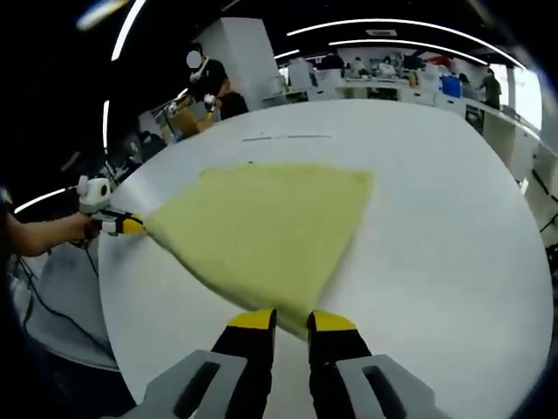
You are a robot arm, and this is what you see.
> Depth-wise, how much farther is the surface at x=190, y=178 than the surface at x=383, y=181? Tell me briefly.
It's 8.0in farther away.
> Has the surface at x=324, y=220 got more than 20in of space between it and the camera?
No.
> Measured from the camera, is the surface at x=375, y=142 farther than the surface at x=350, y=290?
Yes.
> Tell me how far into the scene the surface at x=294, y=380 sits, measured from the camera. Tell me briefly.
Somewhere near 3.8in.
> what is distance of the surface at x=225, y=190 to the camera
Tell me briefly.
Close to 11.7in.
> Measure the surface at x=375, y=142 to the surface at x=324, y=220, straight line. Tell me briefly.
Roughly 9.8in in a straight line.
